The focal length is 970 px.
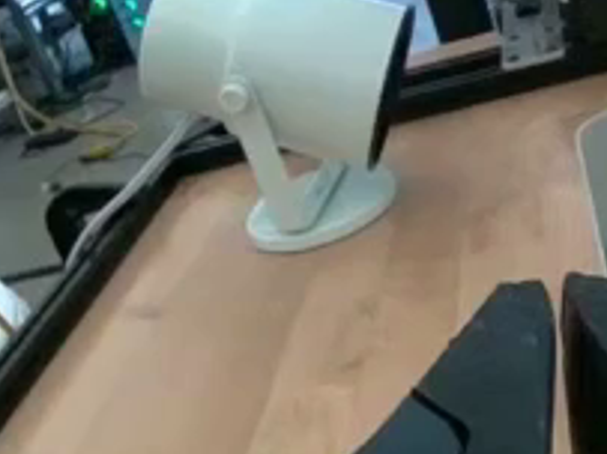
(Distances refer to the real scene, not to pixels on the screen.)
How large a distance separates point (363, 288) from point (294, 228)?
0.275 feet

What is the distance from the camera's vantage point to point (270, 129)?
58.0cm

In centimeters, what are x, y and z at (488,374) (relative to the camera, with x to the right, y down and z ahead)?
(1.5, 1.2, 7.9)

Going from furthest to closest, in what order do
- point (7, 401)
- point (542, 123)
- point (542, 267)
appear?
point (542, 123) → point (7, 401) → point (542, 267)

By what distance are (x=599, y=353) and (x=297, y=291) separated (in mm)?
487

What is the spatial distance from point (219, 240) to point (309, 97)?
152mm

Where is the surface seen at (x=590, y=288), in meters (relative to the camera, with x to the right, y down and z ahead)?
(0.030, 0.006, 0.099)

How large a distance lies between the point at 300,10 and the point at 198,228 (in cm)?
20.2

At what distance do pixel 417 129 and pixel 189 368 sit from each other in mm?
282

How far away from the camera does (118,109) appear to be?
3.96 meters

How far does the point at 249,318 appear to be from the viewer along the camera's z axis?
0.56 m

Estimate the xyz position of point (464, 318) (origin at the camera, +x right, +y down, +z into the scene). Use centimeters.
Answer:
(8.2, 4.5, 48.2)

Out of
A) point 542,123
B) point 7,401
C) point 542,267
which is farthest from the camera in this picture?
point 542,123

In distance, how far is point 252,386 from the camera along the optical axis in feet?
1.65

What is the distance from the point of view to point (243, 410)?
1.600ft

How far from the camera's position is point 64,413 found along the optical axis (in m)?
0.55

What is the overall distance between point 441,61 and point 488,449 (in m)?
0.76

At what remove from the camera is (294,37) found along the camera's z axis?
22.08 inches

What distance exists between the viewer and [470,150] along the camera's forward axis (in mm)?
662

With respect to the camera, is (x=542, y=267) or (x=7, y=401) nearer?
(x=542, y=267)

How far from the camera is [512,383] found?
77 mm
